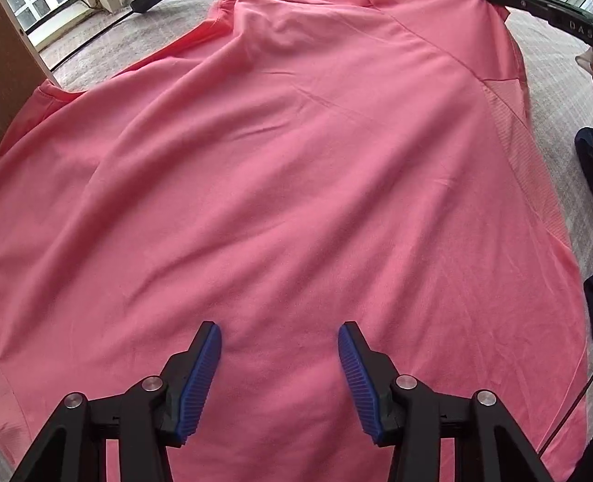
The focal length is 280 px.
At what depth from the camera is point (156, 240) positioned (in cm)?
13.2

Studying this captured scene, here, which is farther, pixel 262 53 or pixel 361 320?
pixel 262 53

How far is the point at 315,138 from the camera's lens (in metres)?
0.151

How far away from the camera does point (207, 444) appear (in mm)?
105

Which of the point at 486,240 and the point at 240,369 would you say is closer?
the point at 240,369

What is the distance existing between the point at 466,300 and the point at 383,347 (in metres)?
0.060

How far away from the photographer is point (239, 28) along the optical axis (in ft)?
0.522

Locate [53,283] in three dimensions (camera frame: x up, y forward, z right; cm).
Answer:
(-2.4, 12.3, -14.7)

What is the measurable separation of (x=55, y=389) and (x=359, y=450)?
0.183 m

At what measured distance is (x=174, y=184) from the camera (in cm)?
14.0

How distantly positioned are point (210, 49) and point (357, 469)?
0.275 m

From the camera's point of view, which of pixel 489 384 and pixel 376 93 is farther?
pixel 376 93

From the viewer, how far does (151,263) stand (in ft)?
0.420

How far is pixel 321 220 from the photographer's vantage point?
0.448ft

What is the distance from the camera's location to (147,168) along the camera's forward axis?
0.140 metres

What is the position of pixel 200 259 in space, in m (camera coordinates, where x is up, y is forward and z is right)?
(-0.009, 0.130, -0.046)

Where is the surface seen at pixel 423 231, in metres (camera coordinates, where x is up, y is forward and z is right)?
(0.006, 0.142, 0.068)

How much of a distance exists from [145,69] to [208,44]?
49 millimetres

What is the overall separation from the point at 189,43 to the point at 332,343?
22.0cm

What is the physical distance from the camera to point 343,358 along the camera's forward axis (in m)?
0.109

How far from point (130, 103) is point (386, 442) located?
219 mm
